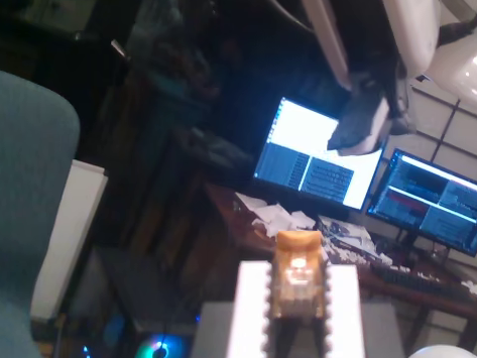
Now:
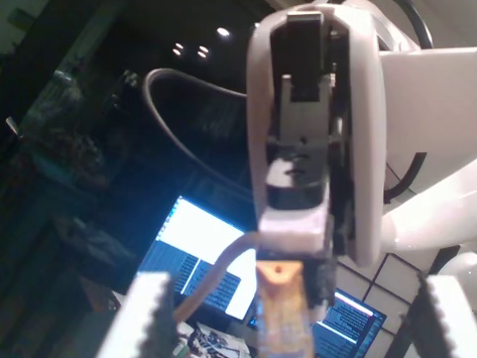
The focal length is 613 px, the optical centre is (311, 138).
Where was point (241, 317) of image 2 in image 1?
[359, 206]
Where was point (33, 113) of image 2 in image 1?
[140, 32]
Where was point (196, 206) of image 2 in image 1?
[299, 105]
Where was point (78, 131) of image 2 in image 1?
[180, 45]
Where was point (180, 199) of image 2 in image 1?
[283, 100]
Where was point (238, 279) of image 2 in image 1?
[351, 172]
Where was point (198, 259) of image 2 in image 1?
[309, 157]
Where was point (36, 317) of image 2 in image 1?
[173, 220]
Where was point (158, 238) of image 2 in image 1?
[269, 140]
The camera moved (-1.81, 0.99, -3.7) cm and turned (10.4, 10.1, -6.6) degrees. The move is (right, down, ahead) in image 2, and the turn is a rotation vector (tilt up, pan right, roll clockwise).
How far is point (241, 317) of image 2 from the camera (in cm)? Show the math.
Same point in image 1: (359, 206)
Lens distortion: small
With the camera's turn undone = (359, 206) rotated by (-10.4, -10.1, 6.6) degrees = (235, 322)
Parallax in x = 235 − 241 = -6 px, too small to triangulate
Depth by eye ≈ 213.9 cm
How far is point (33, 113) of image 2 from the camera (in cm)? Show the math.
Same point in image 1: (140, 32)
Lens distortion: small
With the camera's turn undone = (140, 32) rotated by (-10.4, -10.1, 6.6) degrees = (28, 115)
Parallax in x = 28 − 33 = -5 px, too small to triangulate
Depth by eye ≈ 221.5 cm
